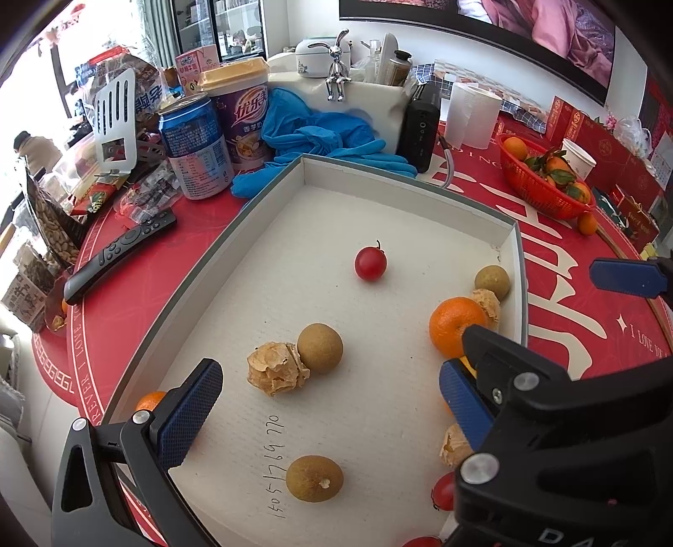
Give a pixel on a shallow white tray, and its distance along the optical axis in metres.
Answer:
(404,177), 0.195 metres

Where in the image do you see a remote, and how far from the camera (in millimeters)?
(120, 253), 189 millimeters

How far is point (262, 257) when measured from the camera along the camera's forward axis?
0.19 m

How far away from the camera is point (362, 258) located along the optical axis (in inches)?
6.43

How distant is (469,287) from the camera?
0.568 ft

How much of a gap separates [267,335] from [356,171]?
0.15m

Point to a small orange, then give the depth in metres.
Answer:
[150,400], 0.105 metres

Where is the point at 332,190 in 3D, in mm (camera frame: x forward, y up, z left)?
(232, 91, -2)

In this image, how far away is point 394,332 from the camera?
155 millimetres

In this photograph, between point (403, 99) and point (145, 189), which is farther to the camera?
point (145, 189)

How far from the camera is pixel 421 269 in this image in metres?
0.18

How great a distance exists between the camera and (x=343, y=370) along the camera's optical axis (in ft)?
0.47

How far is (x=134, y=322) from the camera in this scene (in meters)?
0.17

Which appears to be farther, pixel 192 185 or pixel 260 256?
pixel 192 185

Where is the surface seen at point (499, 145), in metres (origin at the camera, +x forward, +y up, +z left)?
(0.233, 0.176, -0.210)

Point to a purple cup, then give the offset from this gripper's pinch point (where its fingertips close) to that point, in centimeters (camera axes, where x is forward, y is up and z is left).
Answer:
(246,114), offset (8.3, 21.4, 8.6)

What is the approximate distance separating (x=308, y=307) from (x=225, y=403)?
0.263 feet

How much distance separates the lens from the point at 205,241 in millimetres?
210

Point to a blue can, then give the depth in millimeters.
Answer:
[196, 147], 192 millimeters

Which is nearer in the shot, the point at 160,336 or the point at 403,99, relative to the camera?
the point at 160,336

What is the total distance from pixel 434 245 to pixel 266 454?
190 mm

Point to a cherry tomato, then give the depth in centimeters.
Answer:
(370,263), 16.2 centimeters

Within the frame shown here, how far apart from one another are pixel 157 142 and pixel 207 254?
0.32 meters
